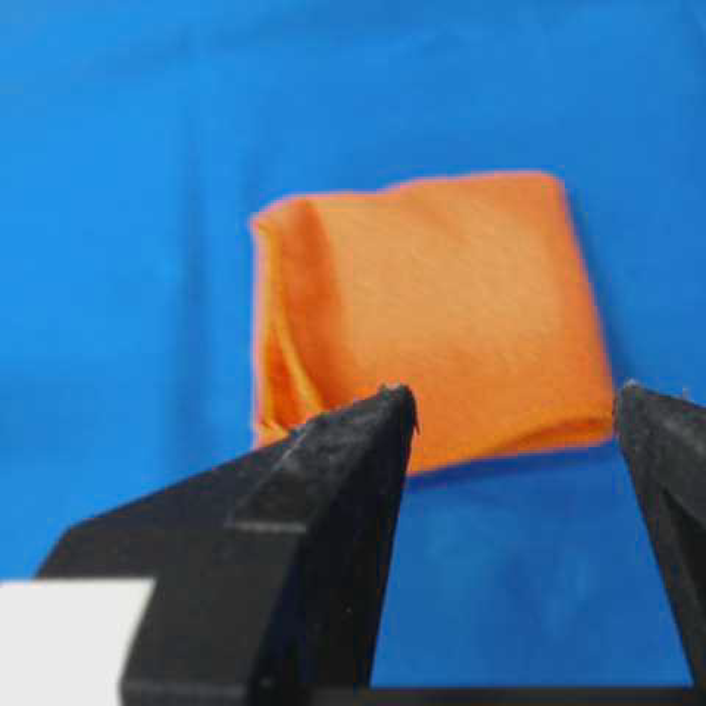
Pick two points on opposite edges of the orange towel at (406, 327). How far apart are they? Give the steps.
Real span ≈ 14.1 cm
Edges: (254, 348), (592, 303)
Apparent span = √((592 - 254)² + (348 - 303)²) = 341 px
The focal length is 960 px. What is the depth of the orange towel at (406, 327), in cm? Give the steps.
Depth = focal length · real span / apparent span = 960 · 14.1 / 341 = 39.7 cm
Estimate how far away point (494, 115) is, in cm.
48.3
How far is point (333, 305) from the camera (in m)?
0.401
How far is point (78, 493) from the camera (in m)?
0.372
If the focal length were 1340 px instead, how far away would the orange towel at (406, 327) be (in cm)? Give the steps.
Depth = focal length · real span / apparent span = 1340 · 14.1 / 341 = 55.4 cm
